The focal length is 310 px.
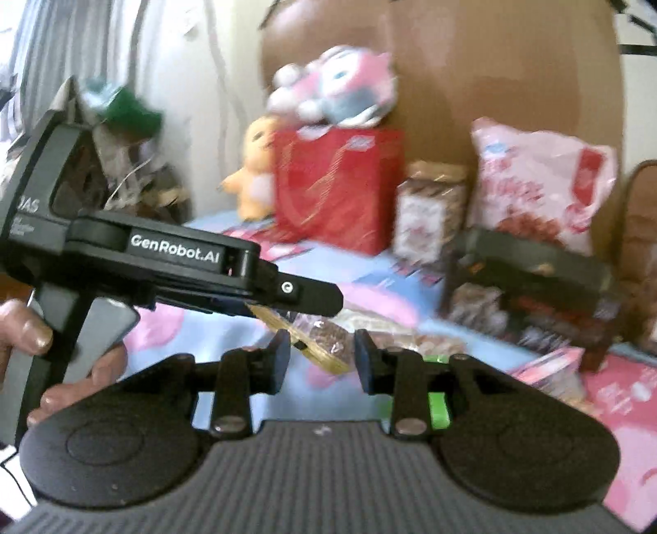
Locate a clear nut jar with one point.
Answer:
[429,214]

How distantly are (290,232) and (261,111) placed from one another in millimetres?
388

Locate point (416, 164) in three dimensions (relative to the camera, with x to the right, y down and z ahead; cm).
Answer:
(12.6, -13.2, 37.5)

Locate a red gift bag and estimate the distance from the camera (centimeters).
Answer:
[340,185], 43.9 centimeters

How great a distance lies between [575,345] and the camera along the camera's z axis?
19.4 cm

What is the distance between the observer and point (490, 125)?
36.6cm

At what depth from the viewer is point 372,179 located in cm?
40.9

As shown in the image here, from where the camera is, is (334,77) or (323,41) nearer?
(334,77)

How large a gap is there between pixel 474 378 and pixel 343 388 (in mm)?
148

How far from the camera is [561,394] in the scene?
0.145 m

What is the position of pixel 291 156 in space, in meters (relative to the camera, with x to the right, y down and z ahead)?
(-0.048, -0.175, 0.474)

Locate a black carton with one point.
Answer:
(529, 287)

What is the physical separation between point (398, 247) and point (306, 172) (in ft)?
0.610

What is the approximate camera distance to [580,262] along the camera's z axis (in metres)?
0.260

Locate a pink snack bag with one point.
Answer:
(541, 185)

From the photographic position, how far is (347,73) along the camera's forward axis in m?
0.396

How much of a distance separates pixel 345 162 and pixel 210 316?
0.279 metres

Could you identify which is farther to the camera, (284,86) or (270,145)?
(270,145)

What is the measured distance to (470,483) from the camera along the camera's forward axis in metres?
0.037

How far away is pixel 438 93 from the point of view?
0.414 m

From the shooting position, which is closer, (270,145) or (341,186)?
(341,186)
